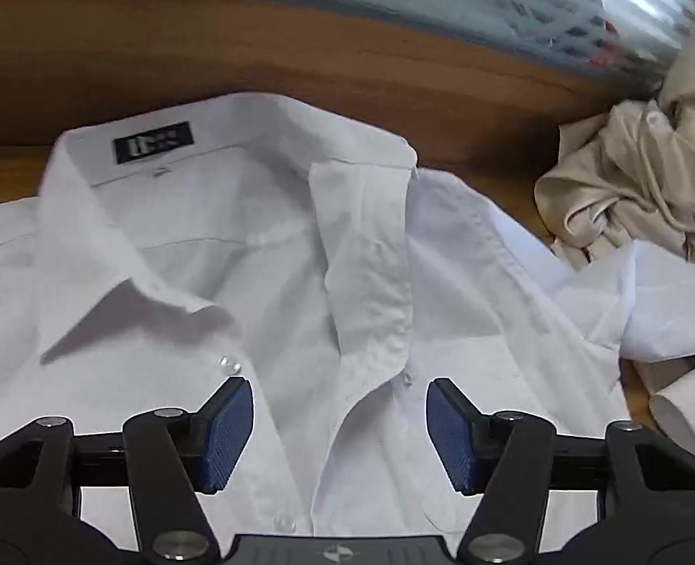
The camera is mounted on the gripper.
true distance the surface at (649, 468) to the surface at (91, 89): 37.2 centimetres
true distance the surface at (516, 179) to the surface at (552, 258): 17.9 centimetres
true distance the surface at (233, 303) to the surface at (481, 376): 17.2 centimetres
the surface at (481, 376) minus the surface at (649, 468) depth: 27.6 centimetres
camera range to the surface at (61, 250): 28.8 centimetres
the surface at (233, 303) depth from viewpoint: 32.7 centimetres
